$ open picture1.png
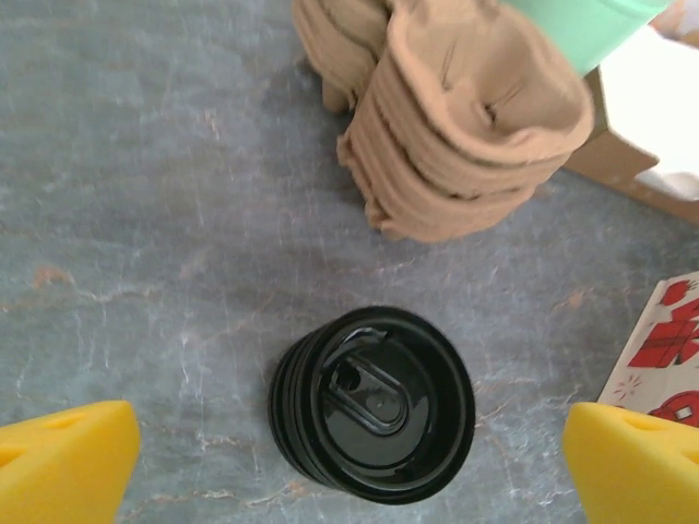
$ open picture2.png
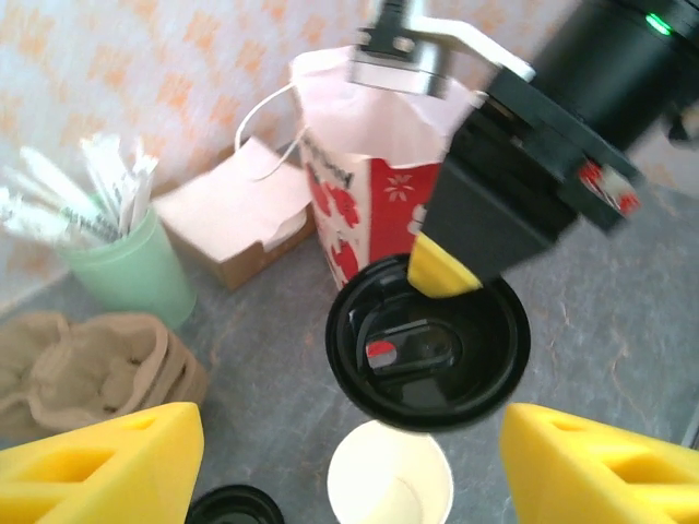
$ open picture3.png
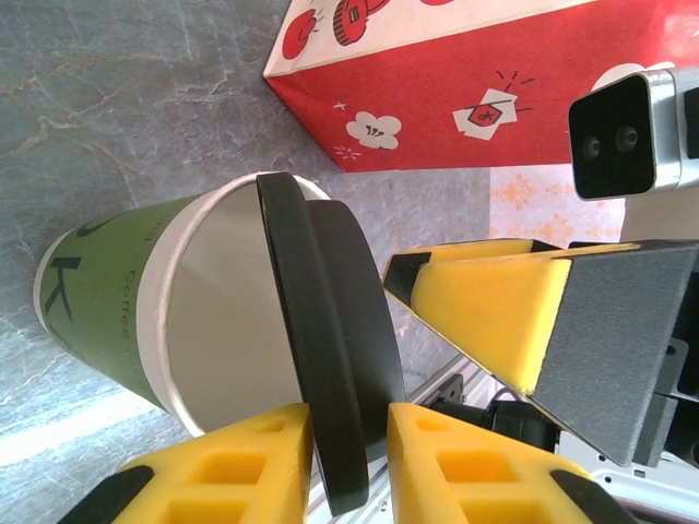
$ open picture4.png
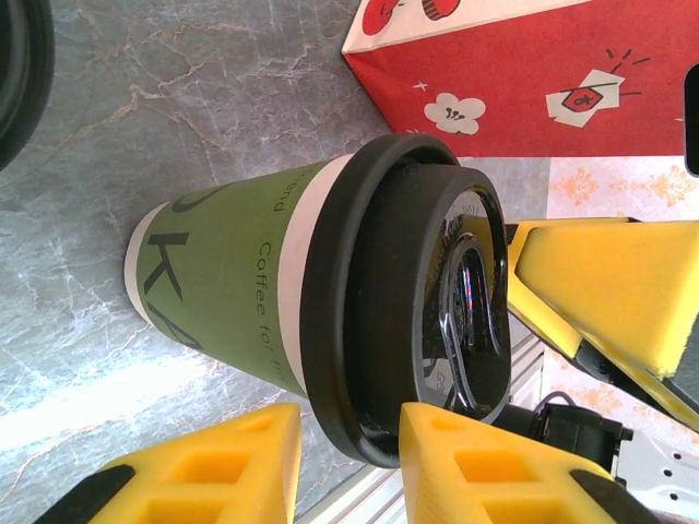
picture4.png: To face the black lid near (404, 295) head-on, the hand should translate 1 cm to the right and 3 cm up.
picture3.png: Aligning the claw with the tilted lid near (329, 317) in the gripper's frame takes 0 cm to the left and 3 cm up.
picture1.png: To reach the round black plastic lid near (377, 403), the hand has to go right.
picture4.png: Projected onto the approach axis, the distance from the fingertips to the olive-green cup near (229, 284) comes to 3 cm.
